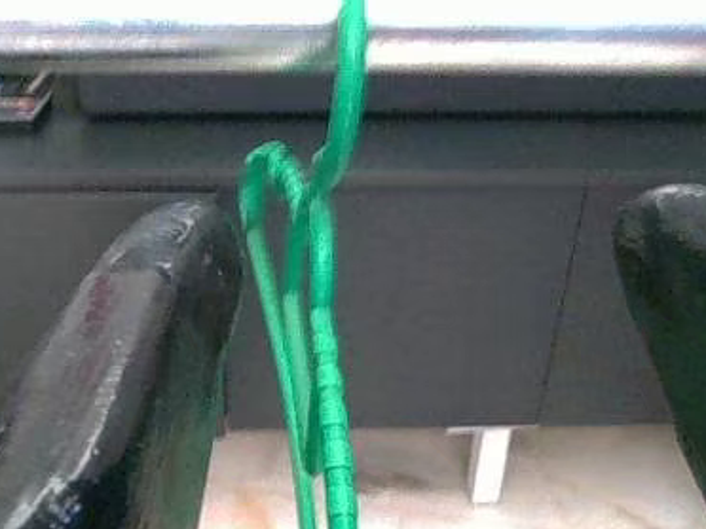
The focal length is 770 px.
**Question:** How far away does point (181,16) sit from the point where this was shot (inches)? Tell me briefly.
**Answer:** Measured from the camera, point (181,16) is 6.3in away.

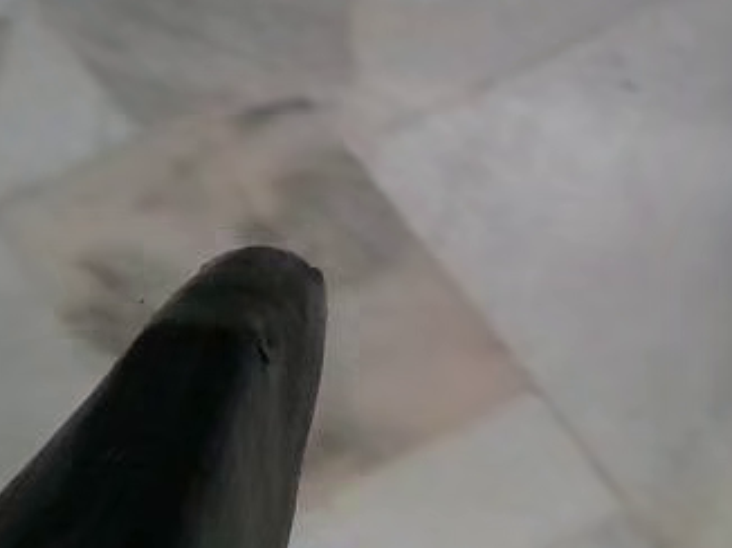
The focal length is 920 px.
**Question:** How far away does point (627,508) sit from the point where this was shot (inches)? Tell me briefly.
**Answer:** Measured from the camera, point (627,508) is 26.2in away.

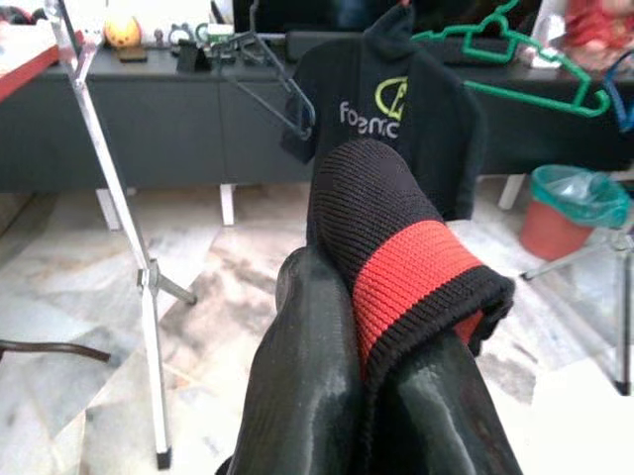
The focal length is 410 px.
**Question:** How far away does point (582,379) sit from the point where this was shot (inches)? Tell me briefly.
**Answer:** Measured from the camera, point (582,379) is 40.2in away.

